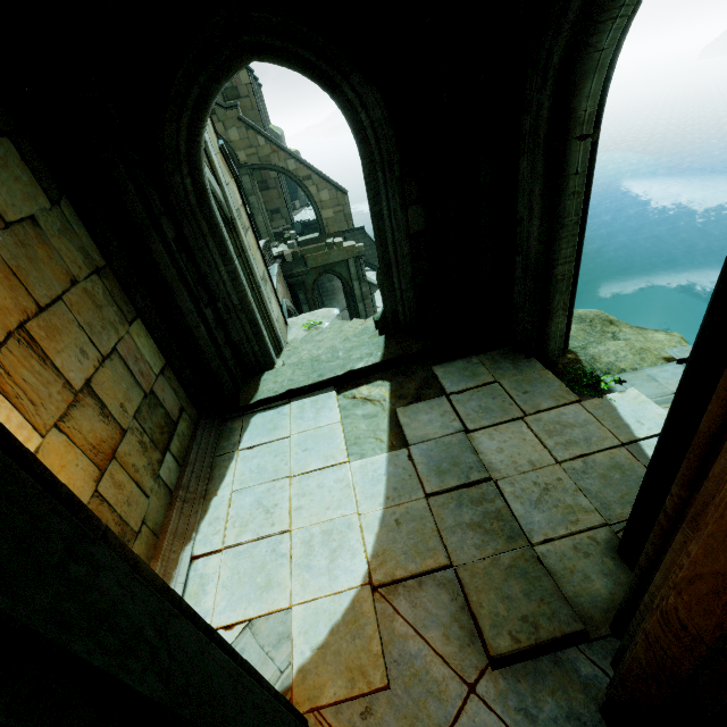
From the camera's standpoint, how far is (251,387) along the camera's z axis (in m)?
6.45

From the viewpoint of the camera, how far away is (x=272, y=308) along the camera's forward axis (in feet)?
35.7

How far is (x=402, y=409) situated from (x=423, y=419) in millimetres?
381

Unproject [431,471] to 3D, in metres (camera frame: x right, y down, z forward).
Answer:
(0.82, 1.32, 4.41)

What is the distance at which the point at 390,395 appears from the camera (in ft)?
19.3

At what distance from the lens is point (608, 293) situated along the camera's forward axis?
46.0 meters

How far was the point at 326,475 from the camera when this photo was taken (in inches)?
187

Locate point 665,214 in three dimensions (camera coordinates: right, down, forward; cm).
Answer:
(5429, -2689, 6544)

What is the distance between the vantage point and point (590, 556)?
3357 mm

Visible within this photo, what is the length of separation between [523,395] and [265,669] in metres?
4.32

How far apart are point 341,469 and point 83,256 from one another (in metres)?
3.94

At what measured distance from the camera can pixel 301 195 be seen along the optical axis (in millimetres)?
32625

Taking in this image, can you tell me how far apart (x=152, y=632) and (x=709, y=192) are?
9228 cm

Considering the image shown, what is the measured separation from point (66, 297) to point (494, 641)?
16.5 feet

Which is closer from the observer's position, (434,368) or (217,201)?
(434,368)

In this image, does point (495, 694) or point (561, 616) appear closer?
point (495, 694)

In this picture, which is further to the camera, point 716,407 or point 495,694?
point 495,694

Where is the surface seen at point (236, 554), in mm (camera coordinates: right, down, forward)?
(-1417, 2141, 4066)

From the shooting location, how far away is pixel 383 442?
16.7 feet

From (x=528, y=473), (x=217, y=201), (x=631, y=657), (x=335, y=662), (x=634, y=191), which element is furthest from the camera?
(x=634, y=191)

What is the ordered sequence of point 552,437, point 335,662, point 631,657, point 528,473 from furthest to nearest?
1. point 552,437
2. point 528,473
3. point 335,662
4. point 631,657

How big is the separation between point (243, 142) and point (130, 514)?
2268 centimetres

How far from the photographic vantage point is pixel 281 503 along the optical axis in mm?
4484
